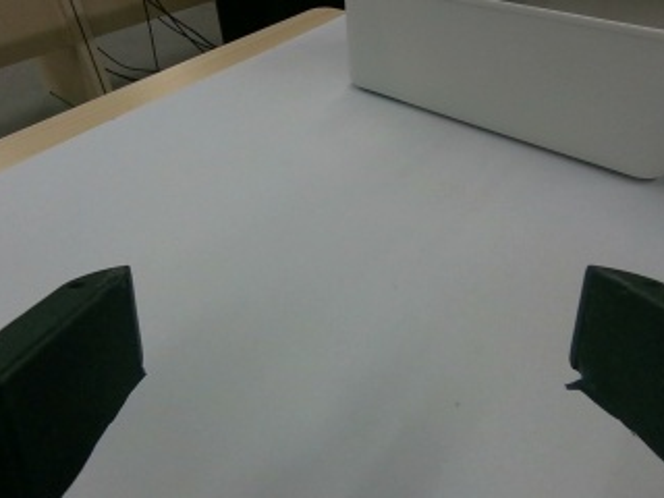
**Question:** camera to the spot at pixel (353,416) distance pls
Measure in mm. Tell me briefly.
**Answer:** I'd say 198 millimeters.

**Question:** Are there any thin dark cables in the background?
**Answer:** Yes, at the upper left.

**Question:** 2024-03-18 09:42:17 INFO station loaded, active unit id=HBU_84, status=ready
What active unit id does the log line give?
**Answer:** HBU_84

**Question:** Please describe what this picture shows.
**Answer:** Two dark gripper fingers reach in from the lower left and right over a mostly empty white tabletop, with part of a pale bin at the upper right and some cables beyond the table's edge.

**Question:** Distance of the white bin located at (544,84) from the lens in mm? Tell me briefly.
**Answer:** 309 millimeters or so.

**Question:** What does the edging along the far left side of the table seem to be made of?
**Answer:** It looks like light-coloured wood.

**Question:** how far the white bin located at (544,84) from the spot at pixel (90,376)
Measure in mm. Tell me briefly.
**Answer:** I'd say 329 millimeters.

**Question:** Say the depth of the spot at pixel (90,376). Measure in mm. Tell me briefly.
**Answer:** I'd say 72 millimeters.

